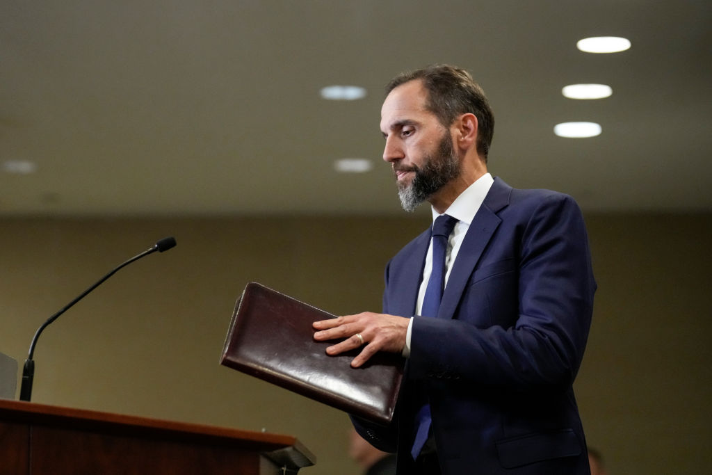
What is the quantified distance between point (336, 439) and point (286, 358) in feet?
34.3

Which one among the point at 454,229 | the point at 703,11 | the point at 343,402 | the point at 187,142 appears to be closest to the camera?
the point at 343,402

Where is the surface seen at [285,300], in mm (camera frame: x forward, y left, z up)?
(3008, 127, -113)

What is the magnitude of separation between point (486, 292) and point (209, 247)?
10784mm

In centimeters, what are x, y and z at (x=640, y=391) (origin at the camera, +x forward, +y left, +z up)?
(1283, -218, -118)

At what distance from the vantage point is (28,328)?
1330 centimetres

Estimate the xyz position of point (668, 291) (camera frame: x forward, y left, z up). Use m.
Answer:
(13.07, -2.44, -0.42)

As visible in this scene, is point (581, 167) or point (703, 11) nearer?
point (703, 11)

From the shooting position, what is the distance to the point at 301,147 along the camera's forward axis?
12180mm

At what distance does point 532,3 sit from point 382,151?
351cm

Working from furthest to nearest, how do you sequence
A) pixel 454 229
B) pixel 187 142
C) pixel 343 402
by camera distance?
pixel 187 142
pixel 454 229
pixel 343 402

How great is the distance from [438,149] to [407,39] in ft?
19.4

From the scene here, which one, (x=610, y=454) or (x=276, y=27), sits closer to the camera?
(x=276, y=27)

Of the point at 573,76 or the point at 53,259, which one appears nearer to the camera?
the point at 573,76

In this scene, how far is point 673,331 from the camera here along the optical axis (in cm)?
1295

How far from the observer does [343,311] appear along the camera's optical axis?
43.6ft

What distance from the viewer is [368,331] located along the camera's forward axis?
117 inches

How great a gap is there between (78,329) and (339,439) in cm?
231

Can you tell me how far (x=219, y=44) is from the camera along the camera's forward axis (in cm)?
984

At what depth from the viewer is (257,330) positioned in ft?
9.43

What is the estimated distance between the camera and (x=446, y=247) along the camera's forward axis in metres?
3.56

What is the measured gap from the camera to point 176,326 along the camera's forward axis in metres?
13.6

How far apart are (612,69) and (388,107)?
6850 millimetres
